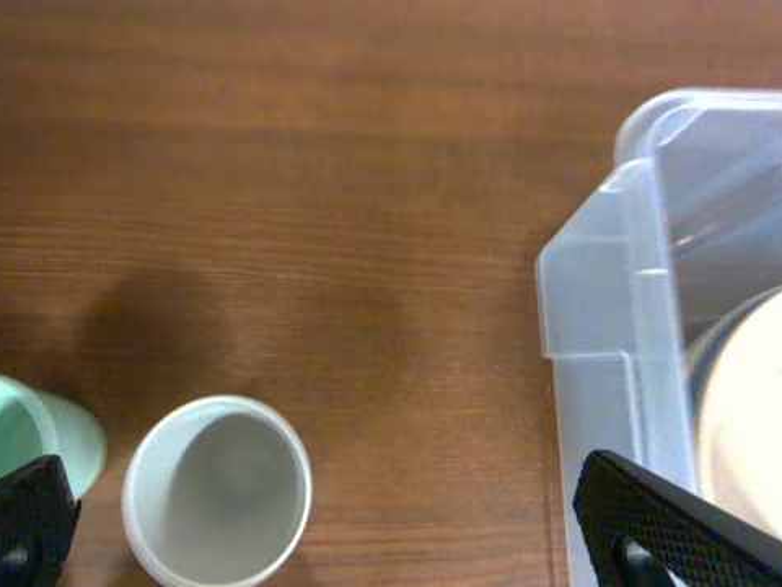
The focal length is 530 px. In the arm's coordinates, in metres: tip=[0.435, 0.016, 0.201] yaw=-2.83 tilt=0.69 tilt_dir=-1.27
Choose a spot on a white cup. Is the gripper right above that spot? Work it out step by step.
White cup: pixel (219, 473)
Spot straight below the gripper: (325, 439)
Gap right in the picture: about -0.060 m
Gap up in the picture: about -0.020 m
Picture right, in the arm's axes = (cos(yaw), sin(yaw)) = (cos(-2.83), sin(-2.83)) = (-0.952, -0.307)
Picture up, in the arm's axes = (-sin(yaw), cos(yaw)) = (0.307, -0.952)
Move = gap right * picture right + gap up * picture up = -0.060 * (-0.952, -0.307) + (-0.020) * (0.307, -0.952) = (0.051, 0.037) m
Goal = tip + move = (0.435, 0.016) + (0.051, 0.037) = (0.486, 0.053) m
Length of the move = sqrt(0.051^2 + 0.037^2) = 0.063 m
Lined up (within 0.02 m)? 0.063 >= 0.02, so no
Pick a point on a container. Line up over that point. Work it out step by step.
Container: pixel (711, 222)
Spot straight below the gripper: (325, 439)
Gap right in the picture: about 0.204 m
Gap up in the picture: about 0.114 m
Picture right, in the arm's axes = (cos(yaw), sin(yaw)) = (cos(-2.83), sin(-2.83)) = (-0.952, -0.307)
Picture up, in the arm's axes = (-sin(yaw), cos(yaw)) = (0.307, -0.952)
Move = gap right * picture right + gap up * picture up = 0.204 * (-0.952, -0.307) + 0.114 * (0.307, -0.952) = (-0.159, -0.171) m
Goal = tip + move = (0.435, 0.016) + (-0.159, -0.171) = (0.276, -0.155) m
Length of the move = sqrt((-0.159)^2 + (-0.171)^2) = 0.233 m
Lined up to begin with (within 0.02 m)? 0.233 >= 0.02, so no
